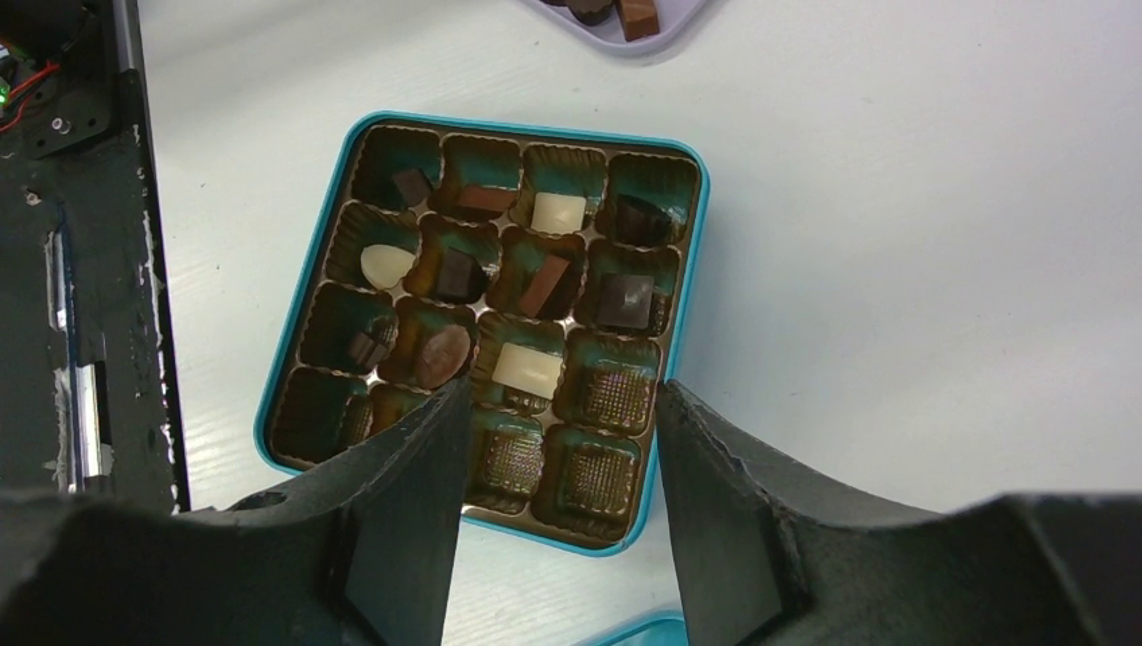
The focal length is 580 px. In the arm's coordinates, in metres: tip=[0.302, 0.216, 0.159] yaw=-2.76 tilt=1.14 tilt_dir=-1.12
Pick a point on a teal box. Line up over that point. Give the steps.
Teal box: pixel (564, 458)
Spot straight below the gripper: (608, 429)
Offset right in the image ≈ -0.021 m
Offset up in the image ≈ -0.013 m
Image right, in the arm's axes = (cos(yaw), sin(yaw)) = (cos(-2.76), sin(-2.76)) = (-0.928, -0.372)
Image up, in the arm's axes = (-sin(yaw), cos(yaw)) = (0.372, -0.928)
Move = offset right × image right + offset up × image up = -0.021 × (-0.928, -0.372) + (-0.013) × (0.372, -0.928) = (0.015, 0.020) m
New position = tip + move = (0.302, 0.216) + (0.015, 0.020) = (0.317, 0.236) m
Distance to move = √(0.015² + 0.020²) = 0.025 m
Lined up before moving (within 0.02 m)? 0.025 ≥ 0.02, so no
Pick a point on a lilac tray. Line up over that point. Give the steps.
Lilac tray: pixel (601, 32)
Spot straight below the gripper: (608, 429)
Offset right in the image ≈ 0.000 m
Offset up in the image ≈ 0.233 m
Image right, in the arm's axes = (cos(yaw), sin(yaw)) = (cos(-2.76), sin(-2.76)) = (-0.928, -0.372)
Image up, in the arm's axes = (-sin(yaw), cos(yaw)) = (0.372, -0.928)
Move = offset right × image right + offset up × image up = 0.000 × (-0.928, -0.372) + 0.233 × (0.372, -0.928) = (0.087, -0.216) m
New position = tip + move = (0.302, 0.216) + (0.087, -0.216) = (0.389, 0.000) m
Distance to move = √(0.087² + (-0.216)²) = 0.233 m
Lined up before moving (within 0.02 m)? 0.233 ≥ 0.02, so no
